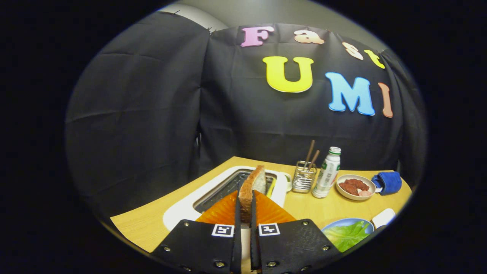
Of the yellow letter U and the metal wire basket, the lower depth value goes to the metal wire basket.
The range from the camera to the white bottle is 0.307m.
